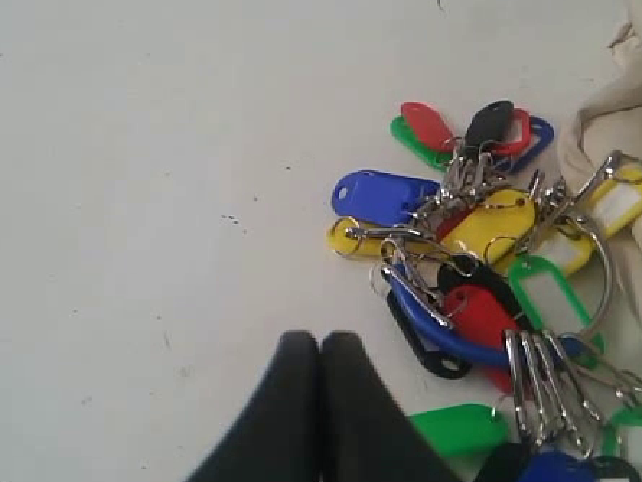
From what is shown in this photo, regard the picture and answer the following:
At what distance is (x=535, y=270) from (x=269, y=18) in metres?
0.248

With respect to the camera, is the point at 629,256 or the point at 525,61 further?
the point at 525,61

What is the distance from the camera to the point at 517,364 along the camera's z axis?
25.3 cm

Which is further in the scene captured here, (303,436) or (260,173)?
(260,173)

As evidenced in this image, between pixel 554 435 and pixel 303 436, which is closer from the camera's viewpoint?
pixel 303 436

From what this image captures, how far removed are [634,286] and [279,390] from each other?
222 millimetres

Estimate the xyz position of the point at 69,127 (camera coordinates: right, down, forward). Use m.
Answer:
(-0.132, -0.059, 0.369)

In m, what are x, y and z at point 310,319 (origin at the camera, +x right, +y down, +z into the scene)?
(-0.004, 0.031, 0.281)

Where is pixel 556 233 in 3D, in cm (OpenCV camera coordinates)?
(9.5, -0.3, 29.1)

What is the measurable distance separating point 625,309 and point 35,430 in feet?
0.729

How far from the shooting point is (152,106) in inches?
15.00

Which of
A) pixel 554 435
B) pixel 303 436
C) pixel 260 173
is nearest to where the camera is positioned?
pixel 303 436

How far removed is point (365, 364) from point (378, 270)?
18.9cm

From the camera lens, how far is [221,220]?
320 mm

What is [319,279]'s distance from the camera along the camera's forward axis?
11.62 inches

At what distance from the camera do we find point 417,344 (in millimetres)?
263

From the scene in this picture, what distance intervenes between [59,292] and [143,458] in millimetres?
85

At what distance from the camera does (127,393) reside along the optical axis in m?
0.262

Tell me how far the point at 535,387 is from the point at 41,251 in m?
0.209

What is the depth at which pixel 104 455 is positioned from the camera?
0.246 meters

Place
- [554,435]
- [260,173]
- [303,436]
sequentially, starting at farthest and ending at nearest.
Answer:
1. [260,173]
2. [554,435]
3. [303,436]

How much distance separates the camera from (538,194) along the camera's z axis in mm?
300

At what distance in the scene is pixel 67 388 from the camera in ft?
0.865
